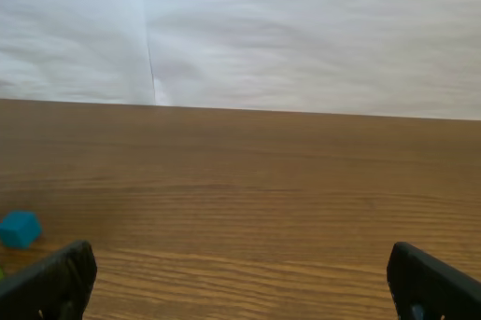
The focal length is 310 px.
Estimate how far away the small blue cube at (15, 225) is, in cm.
32.8
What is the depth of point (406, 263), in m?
0.085
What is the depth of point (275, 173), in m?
0.441
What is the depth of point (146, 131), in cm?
54.9
